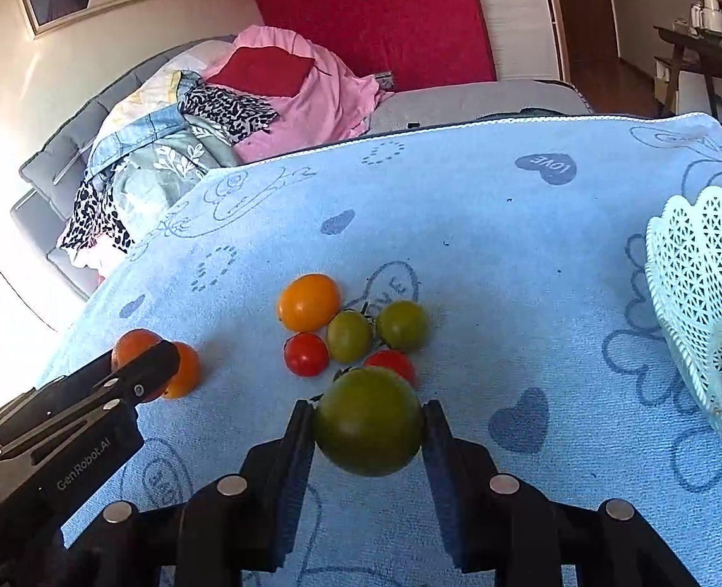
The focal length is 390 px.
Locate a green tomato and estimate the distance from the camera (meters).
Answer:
(367, 429), 0.106 meters

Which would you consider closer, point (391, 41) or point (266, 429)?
point (266, 429)

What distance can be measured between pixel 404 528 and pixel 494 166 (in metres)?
0.34

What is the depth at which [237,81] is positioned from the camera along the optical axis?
1510mm

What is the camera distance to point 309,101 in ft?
5.01

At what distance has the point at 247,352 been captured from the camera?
0.27 m

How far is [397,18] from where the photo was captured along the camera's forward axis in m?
2.40

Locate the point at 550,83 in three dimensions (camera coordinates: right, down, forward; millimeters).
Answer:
(1027, -1167, 1725)

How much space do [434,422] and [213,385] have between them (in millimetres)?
196

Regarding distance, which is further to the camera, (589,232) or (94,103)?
(94,103)

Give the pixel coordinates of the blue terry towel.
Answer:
[496, 255]

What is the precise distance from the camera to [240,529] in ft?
0.21

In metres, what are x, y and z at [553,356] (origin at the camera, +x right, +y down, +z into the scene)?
(0.107, 0.034, 0.195)

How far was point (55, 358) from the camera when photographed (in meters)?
0.34

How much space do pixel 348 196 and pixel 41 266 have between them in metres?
1.65

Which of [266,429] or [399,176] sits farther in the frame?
[399,176]

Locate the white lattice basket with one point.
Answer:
(704,255)

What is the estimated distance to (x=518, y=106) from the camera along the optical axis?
1493mm

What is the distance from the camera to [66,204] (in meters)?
1.34

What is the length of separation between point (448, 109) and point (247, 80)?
0.93m
